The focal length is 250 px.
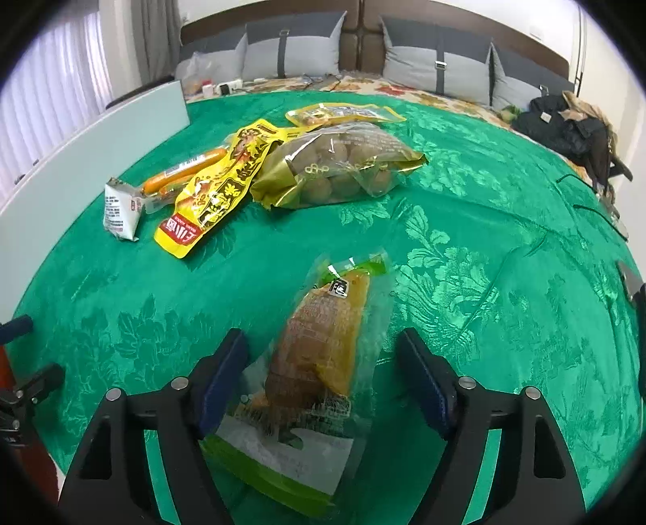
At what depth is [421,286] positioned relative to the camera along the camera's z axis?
141 millimetres

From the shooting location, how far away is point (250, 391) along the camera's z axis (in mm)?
105

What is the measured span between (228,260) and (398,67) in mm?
1267

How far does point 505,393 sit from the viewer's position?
61mm

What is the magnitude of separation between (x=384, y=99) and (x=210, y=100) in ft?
1.496

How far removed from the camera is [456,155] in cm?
26.0

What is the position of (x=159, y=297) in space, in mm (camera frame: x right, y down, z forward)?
(-106, 20, 140)

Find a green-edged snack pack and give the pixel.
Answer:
(318, 359)

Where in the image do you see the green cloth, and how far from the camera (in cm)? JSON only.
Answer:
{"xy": [484, 225], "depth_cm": 17.5}

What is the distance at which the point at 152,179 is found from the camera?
0.190 meters

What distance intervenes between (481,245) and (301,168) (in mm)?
144

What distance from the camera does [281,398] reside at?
0.099m

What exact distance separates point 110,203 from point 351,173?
20.7 cm

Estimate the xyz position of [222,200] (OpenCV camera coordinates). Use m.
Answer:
(-0.074, -0.051, 0.175)

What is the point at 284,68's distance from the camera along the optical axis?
38.28 inches

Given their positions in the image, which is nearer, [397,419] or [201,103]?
[397,419]

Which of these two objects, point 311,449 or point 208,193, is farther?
point 208,193

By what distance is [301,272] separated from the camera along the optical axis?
5.93 inches

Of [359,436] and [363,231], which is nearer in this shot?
[359,436]
